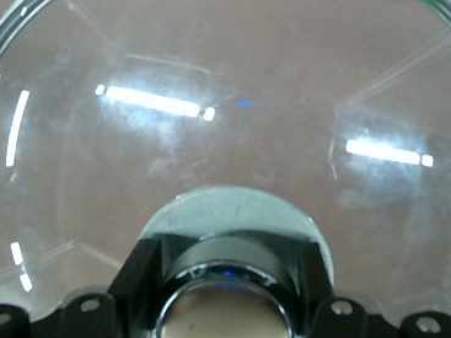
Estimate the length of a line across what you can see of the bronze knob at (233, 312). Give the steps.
Real span ≈ 3.7 cm
Opposite edges: (160, 312), (289, 312)
Span in pixels = 289 - 160 = 129 px
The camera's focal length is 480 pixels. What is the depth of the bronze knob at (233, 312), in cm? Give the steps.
Distance = focal length × real span / span in pixels = 480 × 3.7 / 129 = 13.8 cm
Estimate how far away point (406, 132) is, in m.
0.306
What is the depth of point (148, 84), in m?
0.278
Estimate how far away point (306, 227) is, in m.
0.164
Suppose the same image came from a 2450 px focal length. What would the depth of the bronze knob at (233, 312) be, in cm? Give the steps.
Distance = focal length × real span / span in pixels = 2450 × 3.7 / 129 = 70.3 cm
